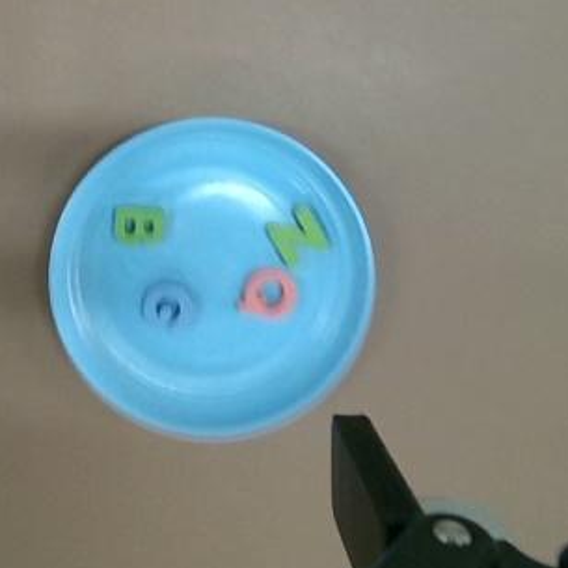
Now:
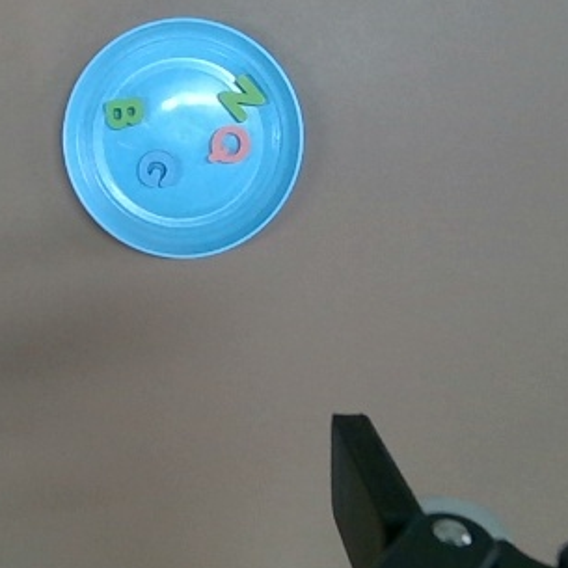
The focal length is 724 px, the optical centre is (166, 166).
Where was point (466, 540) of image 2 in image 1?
on the gripper
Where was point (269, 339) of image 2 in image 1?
[272, 546]
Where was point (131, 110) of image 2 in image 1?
[148, 225]
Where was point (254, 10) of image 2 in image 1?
[335, 121]
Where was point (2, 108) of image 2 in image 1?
out of view
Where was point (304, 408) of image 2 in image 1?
out of view
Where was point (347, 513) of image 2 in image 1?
on the gripper
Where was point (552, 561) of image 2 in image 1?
on the gripper
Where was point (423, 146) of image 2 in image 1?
[519, 336]
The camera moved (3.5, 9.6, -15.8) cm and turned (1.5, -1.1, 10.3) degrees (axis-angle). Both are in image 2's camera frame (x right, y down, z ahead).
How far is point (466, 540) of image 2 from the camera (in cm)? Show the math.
In image 1: it moves with the camera, so can't triangulate
Depth by eye ≈ 10.1 cm
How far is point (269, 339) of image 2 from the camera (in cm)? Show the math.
In image 1: (272, 546)
Lens distortion: small
With the camera's turn undone = (272, 546) rotated by (-1.5, 1.1, -10.3) degrees = (357, 545)
Disparity in y = 545 - 339 = 206 px
Pixels from centre = 545 - 166 = 379 px
Depth = (focal length · move down - pixels from centre · move ahead) / disparity = (724 · 9.6 - 379 · (-15.8)) / 206 = (6950.4 - (-5988.2)) / 206 = 12938.6 / 206 = 62.8 cm
